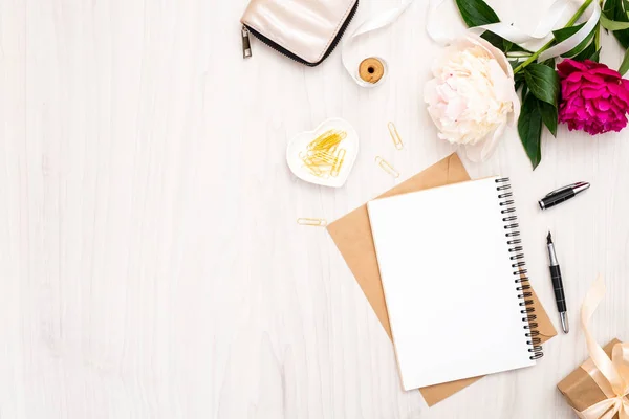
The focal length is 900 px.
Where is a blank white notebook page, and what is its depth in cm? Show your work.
Location: (450, 283)
Edge pixels: (431, 191), (469, 377)
Size in pixels = sqrt((469 - 431)^2 + (377 - 191)^2) = 190 px
Real size: about 21.1 cm
Distance from the camera = focal length * real size / size in pixels = 900 * 21.1 / 190 = 99.9 cm
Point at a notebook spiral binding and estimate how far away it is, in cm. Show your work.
Location: (519, 265)
Edge pixels: (502, 179), (538, 357)
Size in pixels = sqrt((538 - 502)^2 + (357 - 179)^2) = 182 px
Real size: about 20.1 cm
Distance from the camera = focal length * real size / size in pixels = 900 * 20.1 / 182 = 99.4 cm
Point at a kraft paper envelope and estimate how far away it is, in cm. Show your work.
Location: (368, 267)
Edge pixels: (376, 198), (469, 384)
Size in pixels = sqrt((469 - 376)^2 + (384 - 198)^2) = 208 px
Real size: about 23.1 cm
Distance from the camera = focal length * real size / size in pixels = 900 * 23.1 / 208 = 100.0 cm
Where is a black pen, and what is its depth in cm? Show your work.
Location: (558, 285)
Edge pixels: (548, 232), (566, 332)
Size in pixels = sqrt((566 - 548)^2 + (332 - 232)^2) = 102 px
Real size: about 11.3 cm
Distance from the camera = focal length * real size / size in pixels = 900 * 11.3 / 102 = 99.7 cm
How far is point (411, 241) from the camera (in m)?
0.99
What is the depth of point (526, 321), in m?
0.99
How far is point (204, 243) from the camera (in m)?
1.00
